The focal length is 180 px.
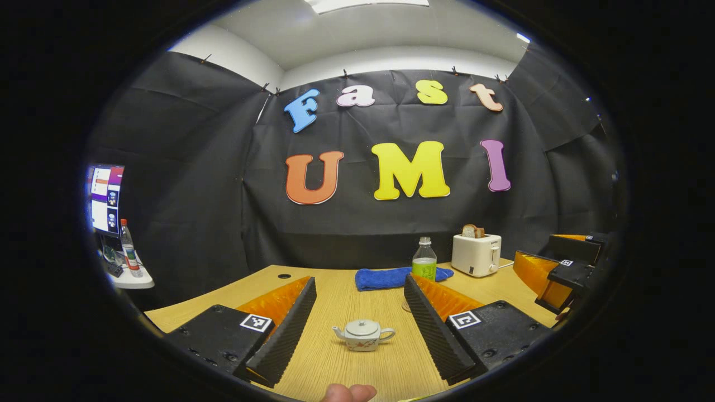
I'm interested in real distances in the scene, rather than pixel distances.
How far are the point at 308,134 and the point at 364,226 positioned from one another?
65.1 centimetres

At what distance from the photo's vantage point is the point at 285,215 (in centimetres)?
82.7

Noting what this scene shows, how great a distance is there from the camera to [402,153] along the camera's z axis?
0.783 metres

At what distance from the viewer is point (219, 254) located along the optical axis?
2.176ft

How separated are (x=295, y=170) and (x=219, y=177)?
0.426 metres

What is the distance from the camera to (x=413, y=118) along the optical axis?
2.643 feet

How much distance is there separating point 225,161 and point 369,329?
1.026 meters

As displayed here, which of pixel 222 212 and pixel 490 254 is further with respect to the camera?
pixel 222 212

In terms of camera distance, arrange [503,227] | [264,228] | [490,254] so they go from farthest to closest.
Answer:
[264,228], [503,227], [490,254]

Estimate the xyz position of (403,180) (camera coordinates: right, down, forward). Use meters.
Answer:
(0.204, -0.120, 0.765)

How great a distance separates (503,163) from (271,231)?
4.082 feet

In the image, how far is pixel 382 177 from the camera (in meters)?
0.785

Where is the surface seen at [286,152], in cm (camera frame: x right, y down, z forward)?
(-39.2, -32.9, 90.7)

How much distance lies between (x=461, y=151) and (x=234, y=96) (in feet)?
4.547

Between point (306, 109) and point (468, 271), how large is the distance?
4.191 ft

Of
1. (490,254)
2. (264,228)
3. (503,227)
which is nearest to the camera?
(490,254)

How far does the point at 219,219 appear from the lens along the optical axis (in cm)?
69.7

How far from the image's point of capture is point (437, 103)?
2.588 feet

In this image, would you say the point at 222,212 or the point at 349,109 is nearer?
the point at 222,212

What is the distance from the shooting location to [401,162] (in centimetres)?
77.7

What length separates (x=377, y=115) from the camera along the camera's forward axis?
0.853 meters

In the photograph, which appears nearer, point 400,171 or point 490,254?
point 490,254

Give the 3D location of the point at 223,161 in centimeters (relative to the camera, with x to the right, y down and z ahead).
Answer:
(-71.6, -25.7, 73.3)
